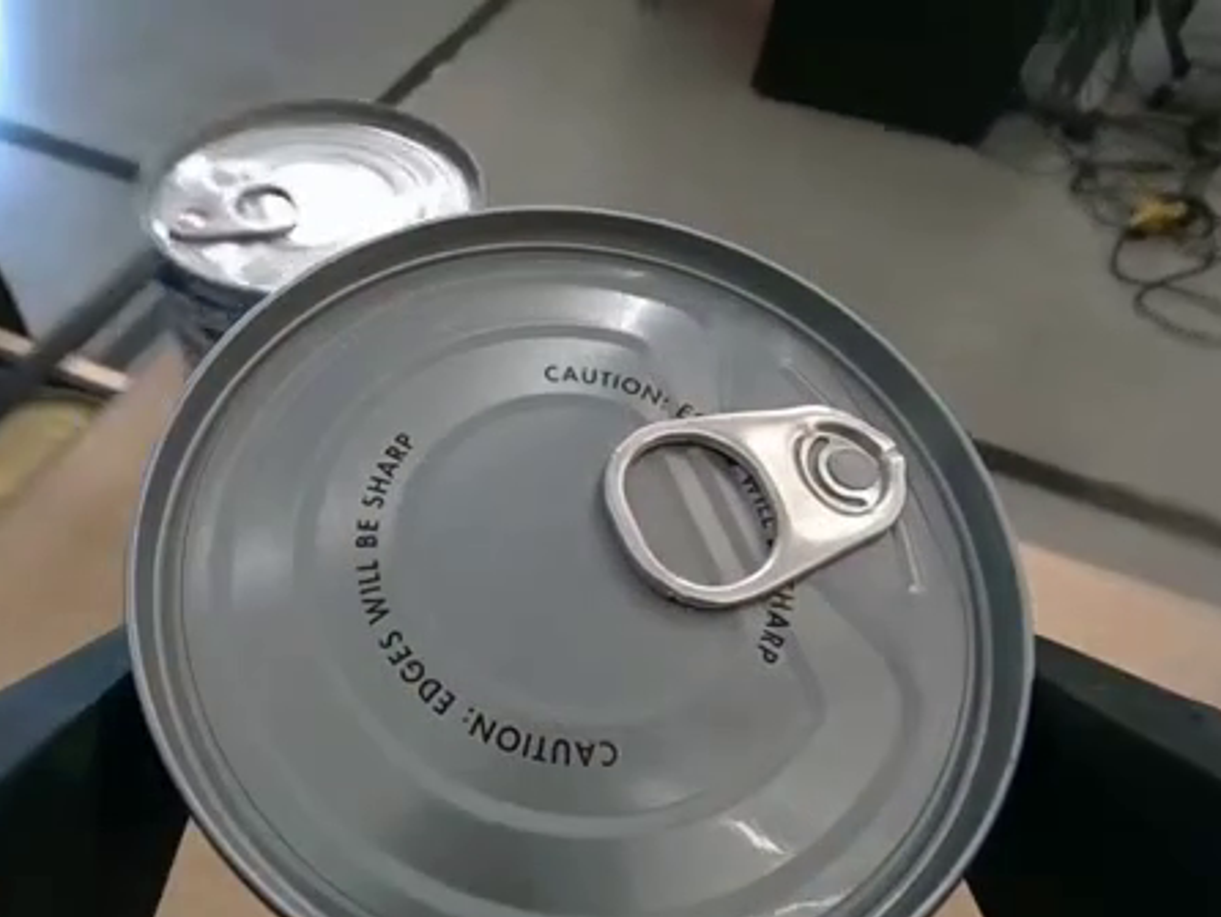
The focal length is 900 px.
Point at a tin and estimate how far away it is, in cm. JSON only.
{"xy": [570, 592], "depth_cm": 8.5}
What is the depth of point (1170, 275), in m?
1.980
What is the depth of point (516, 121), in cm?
226.6
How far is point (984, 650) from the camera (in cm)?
8.6
